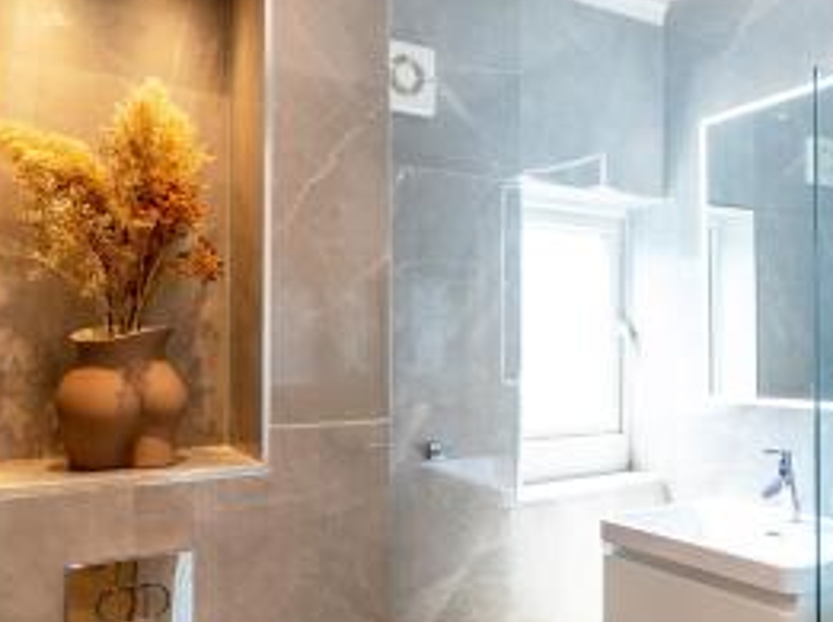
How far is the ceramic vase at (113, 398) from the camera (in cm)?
116.9
